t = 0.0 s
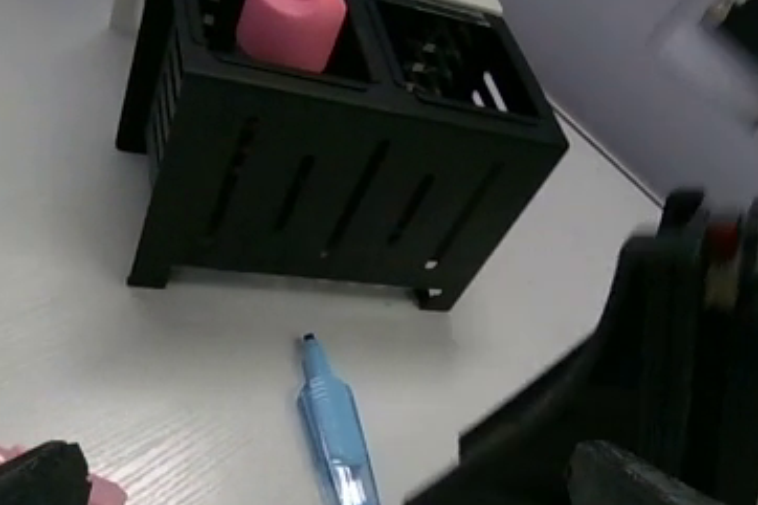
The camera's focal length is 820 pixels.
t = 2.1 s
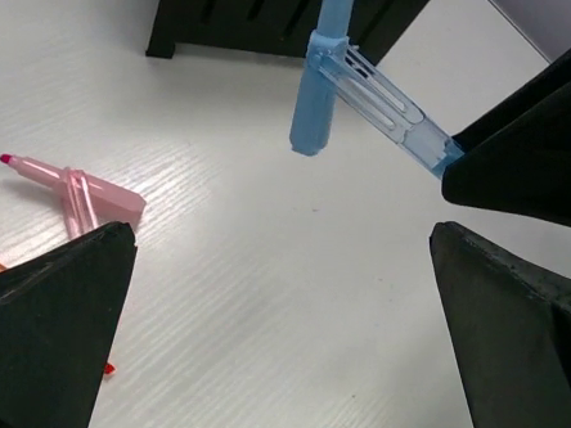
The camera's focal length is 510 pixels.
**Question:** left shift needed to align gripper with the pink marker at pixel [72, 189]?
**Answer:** Yes.

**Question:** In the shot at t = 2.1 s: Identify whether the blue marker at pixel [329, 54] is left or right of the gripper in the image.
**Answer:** right

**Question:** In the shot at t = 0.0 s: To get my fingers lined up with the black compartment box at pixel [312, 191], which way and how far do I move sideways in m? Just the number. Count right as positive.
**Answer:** -0.014

